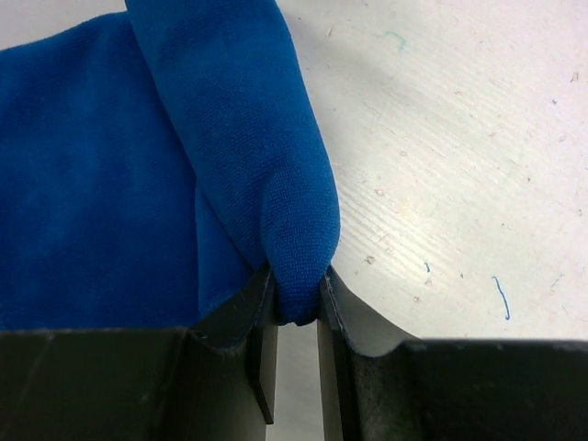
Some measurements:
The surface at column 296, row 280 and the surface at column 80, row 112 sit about 13.6 centimeters from each other.
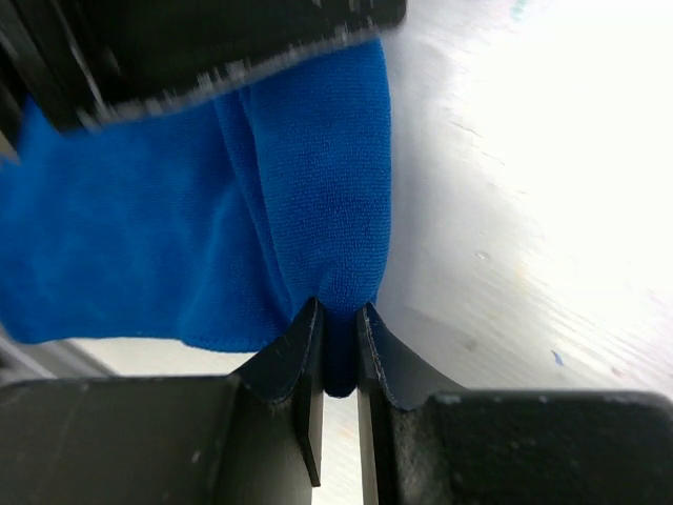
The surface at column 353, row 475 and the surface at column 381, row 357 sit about 12.5 centimeters from each other.
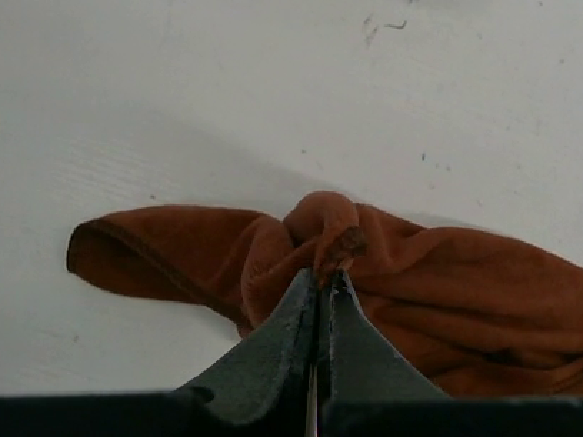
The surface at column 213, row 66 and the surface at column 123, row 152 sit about 7.2 centimeters from each other.
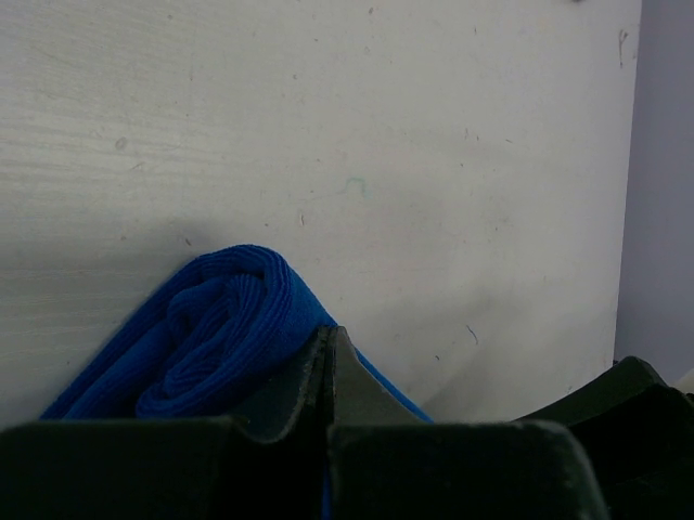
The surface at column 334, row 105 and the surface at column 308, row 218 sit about 5.1 centimeters from each other.
